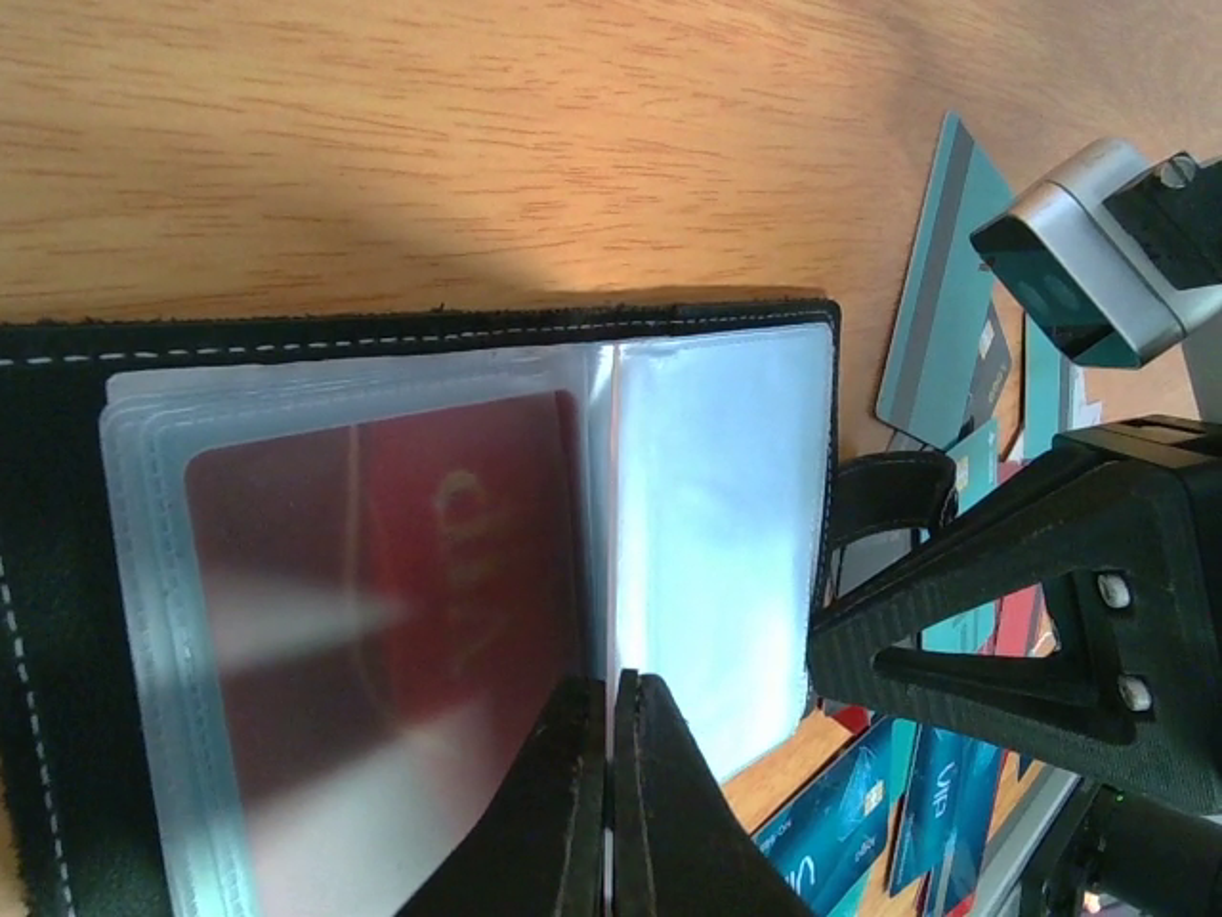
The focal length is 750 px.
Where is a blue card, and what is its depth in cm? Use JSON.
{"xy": [944, 304], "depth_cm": 21.2}
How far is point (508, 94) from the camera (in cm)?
10.7
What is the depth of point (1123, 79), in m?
0.293
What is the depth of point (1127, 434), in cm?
17.2
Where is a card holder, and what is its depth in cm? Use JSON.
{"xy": [316, 553], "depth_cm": 8.9}
